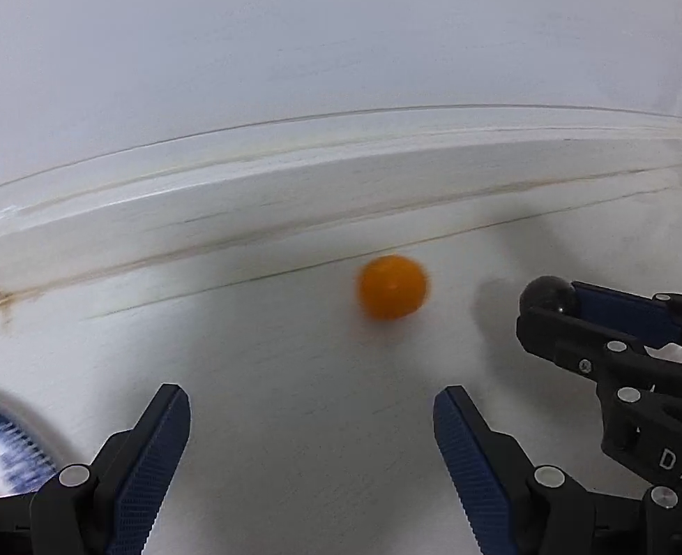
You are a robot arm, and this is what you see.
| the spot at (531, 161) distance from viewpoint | 28 cm |
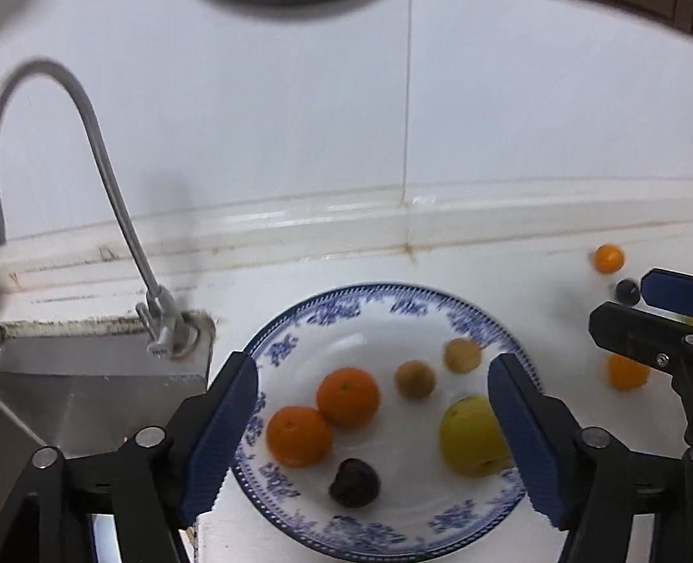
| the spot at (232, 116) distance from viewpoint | 29 cm |
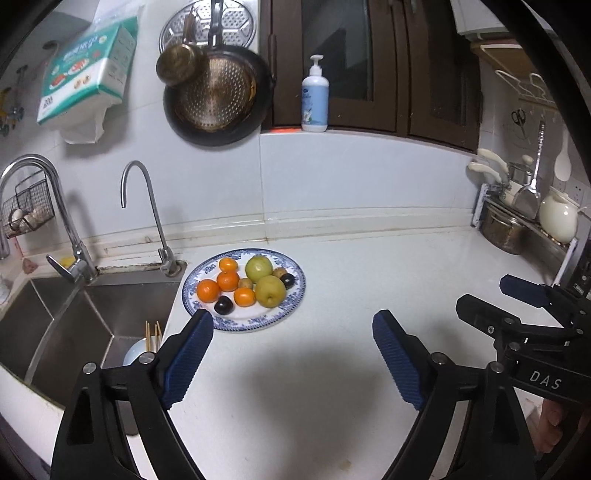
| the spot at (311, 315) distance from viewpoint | 34 cm |
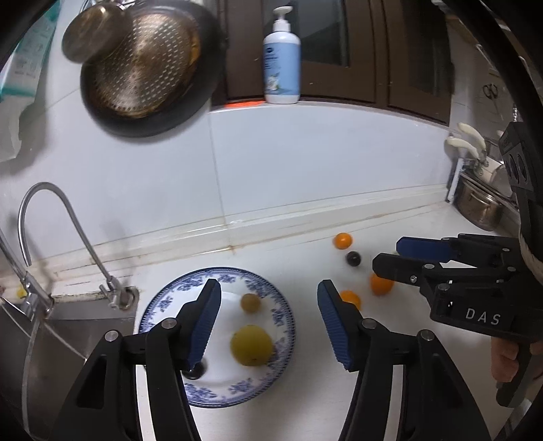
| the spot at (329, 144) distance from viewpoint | 34 cm |
